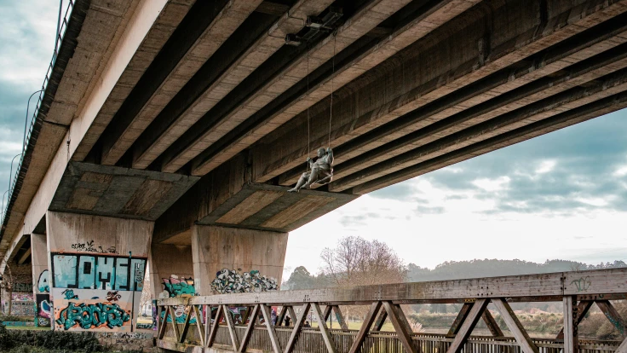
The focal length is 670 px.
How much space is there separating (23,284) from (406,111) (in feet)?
245

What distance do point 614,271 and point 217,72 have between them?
11575mm

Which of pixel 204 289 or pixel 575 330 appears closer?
pixel 575 330

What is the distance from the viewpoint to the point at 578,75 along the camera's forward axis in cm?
1434

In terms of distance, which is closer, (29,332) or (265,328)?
(265,328)

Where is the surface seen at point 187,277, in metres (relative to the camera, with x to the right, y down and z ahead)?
(-7.61, 6.12, 40.52)

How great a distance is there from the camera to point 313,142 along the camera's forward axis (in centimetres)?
2145

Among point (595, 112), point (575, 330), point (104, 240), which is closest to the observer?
point (575, 330)

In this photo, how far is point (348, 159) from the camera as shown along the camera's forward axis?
2435cm

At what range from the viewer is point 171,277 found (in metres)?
39.8

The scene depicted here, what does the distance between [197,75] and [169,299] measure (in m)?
12.2

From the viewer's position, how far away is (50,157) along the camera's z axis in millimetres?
30226

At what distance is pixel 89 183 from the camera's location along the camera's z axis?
27.7m

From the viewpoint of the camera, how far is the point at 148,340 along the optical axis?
2891 centimetres

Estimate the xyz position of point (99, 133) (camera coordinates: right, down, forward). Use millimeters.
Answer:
(-7223, -1449, 22664)

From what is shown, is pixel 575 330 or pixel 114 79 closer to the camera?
pixel 575 330

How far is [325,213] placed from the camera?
31620mm

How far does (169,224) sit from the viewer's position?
35.9 meters

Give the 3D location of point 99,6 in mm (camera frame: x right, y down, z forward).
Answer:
(-5095, -4042, 16016)

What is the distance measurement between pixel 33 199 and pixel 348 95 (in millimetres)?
26034

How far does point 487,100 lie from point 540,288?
8522 millimetres

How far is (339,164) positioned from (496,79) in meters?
10.7

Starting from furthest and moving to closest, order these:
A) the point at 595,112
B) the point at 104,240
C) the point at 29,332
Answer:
the point at 104,240 → the point at 29,332 → the point at 595,112
